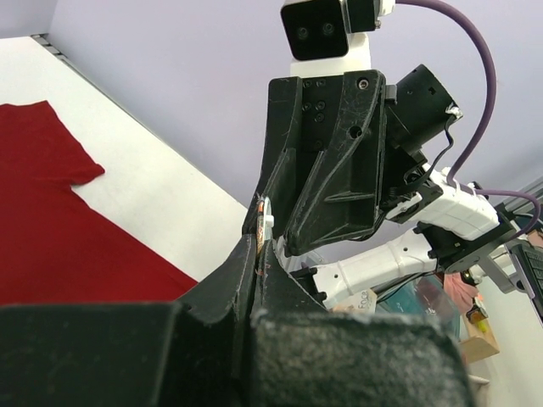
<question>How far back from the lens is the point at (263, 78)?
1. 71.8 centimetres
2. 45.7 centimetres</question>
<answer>1.</answer>
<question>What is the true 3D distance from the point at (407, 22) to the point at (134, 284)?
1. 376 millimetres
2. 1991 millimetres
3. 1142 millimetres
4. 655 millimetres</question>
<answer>4.</answer>
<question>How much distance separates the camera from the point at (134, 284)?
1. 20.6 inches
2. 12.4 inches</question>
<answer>1.</answer>
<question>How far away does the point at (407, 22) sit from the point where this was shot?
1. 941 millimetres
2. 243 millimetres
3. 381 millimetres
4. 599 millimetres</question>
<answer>4.</answer>
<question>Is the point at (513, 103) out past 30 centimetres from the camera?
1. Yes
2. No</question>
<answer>1.</answer>
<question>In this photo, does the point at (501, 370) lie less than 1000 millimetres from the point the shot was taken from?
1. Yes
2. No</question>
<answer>2.</answer>
